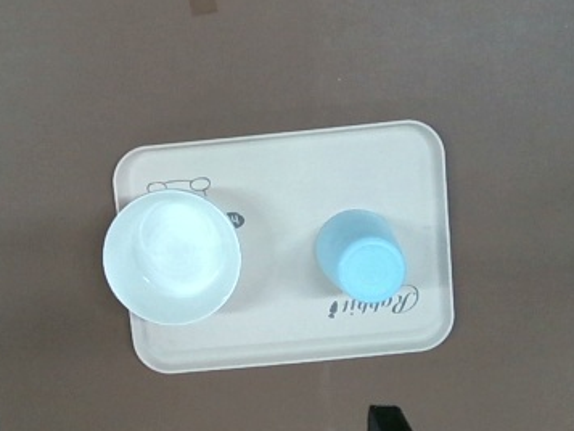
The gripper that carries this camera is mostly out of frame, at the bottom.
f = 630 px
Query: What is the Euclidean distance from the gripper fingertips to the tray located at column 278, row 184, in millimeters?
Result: Around 429 millimeters.
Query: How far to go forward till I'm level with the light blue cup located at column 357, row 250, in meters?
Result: Around 0.33 meters.
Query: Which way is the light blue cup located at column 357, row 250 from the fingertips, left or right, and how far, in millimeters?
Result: 115 millimeters right.
